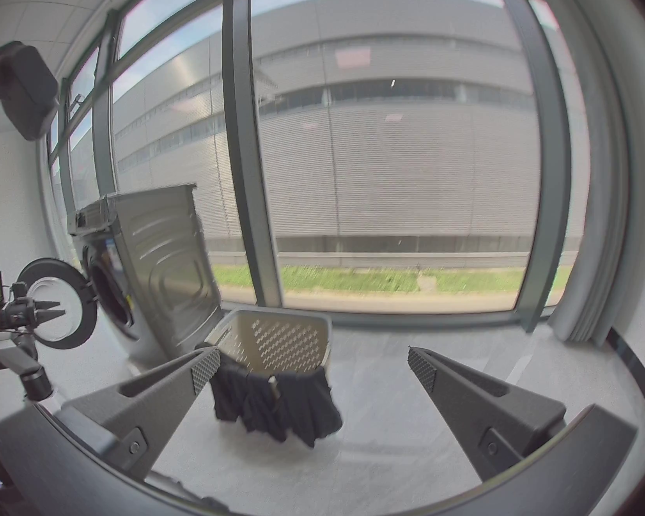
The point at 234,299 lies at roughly 128.2 cm from the camera.
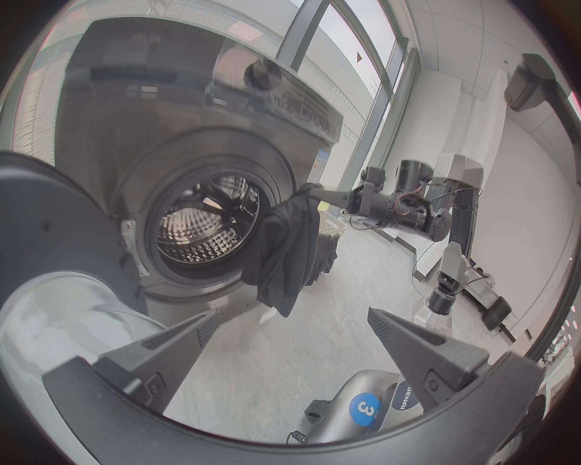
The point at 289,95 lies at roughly 24.4 cm from the camera.
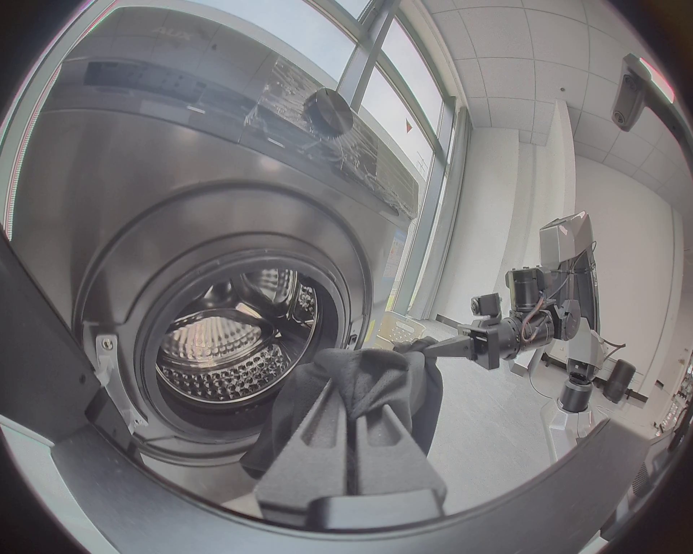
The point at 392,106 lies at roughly 105.6 cm from the camera.
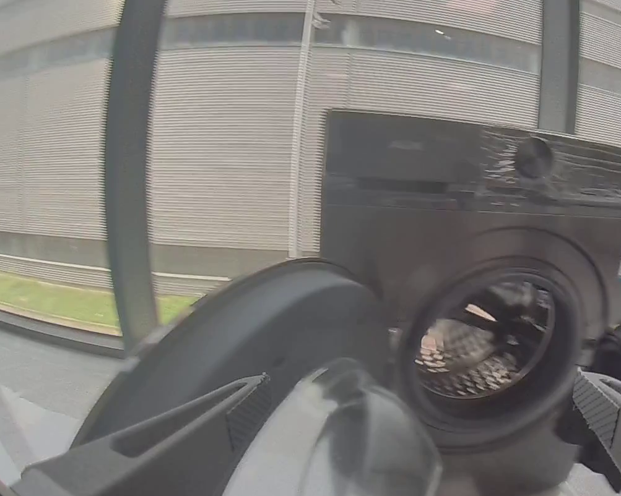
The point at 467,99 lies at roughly 91.3 cm from the camera.
